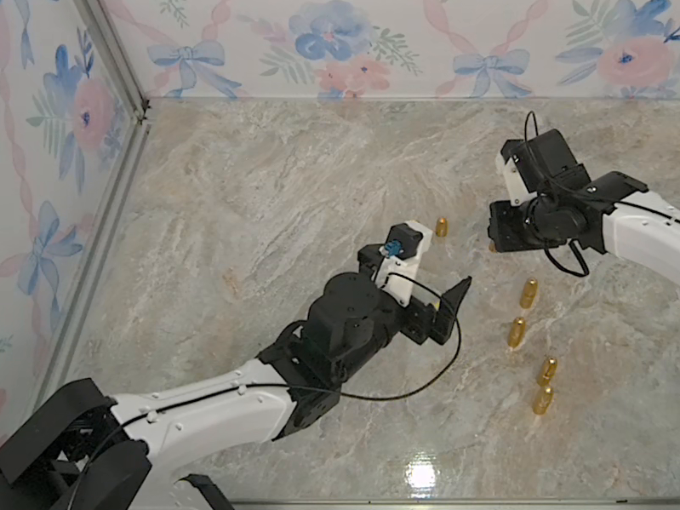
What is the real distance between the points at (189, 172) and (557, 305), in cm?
66.6
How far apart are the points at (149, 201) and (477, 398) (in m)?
0.63
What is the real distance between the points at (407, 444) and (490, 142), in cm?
55.6
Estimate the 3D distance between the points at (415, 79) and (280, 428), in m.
0.77
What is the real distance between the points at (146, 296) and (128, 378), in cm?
12.7
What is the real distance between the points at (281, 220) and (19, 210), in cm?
37.9
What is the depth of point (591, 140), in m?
1.18
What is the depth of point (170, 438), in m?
0.48
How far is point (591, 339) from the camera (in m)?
0.93
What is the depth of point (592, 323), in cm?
95.5
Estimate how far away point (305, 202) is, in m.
1.09
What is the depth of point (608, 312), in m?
0.96
